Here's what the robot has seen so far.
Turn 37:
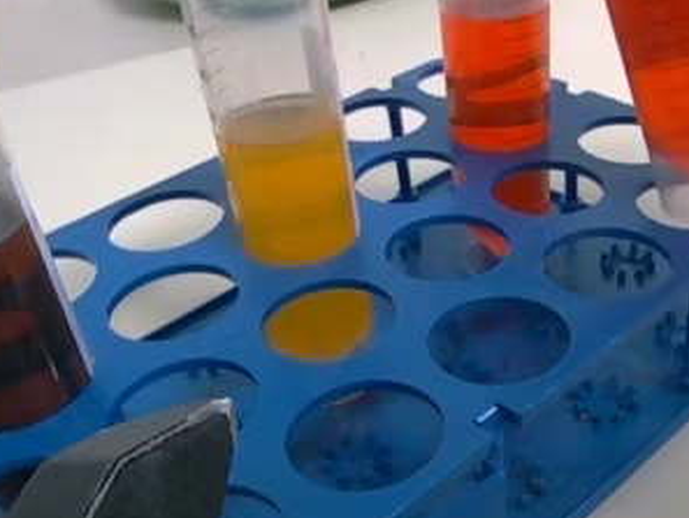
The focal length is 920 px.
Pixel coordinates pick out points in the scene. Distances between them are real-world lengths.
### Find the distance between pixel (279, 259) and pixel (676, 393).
approximately 4.0 inches

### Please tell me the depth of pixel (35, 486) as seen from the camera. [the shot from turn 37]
approximately 3.0 inches

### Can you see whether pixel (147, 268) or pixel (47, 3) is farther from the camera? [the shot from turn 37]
pixel (47, 3)

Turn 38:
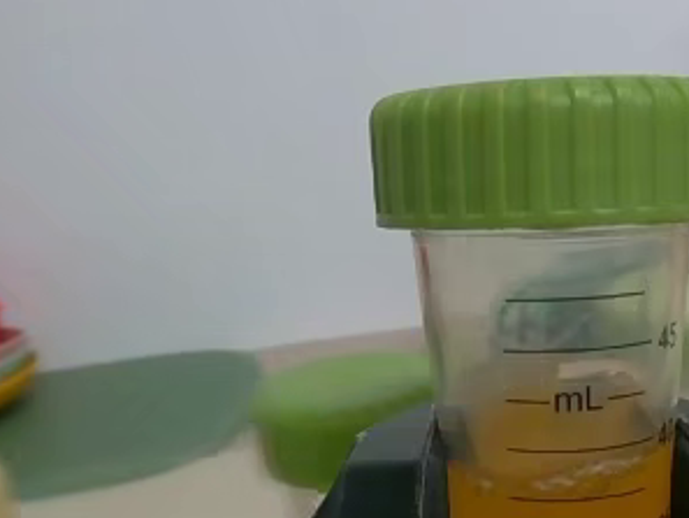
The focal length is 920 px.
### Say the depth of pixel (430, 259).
approximately 3.5 inches

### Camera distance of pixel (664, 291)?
approximately 3.3 inches

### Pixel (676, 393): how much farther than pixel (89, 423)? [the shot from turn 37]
approximately 1.5 inches

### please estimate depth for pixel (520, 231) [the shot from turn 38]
approximately 3.2 inches

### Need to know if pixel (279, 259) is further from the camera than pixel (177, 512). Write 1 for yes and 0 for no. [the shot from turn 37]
1

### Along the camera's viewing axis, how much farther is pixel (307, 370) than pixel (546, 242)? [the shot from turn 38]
approximately 3.7 inches

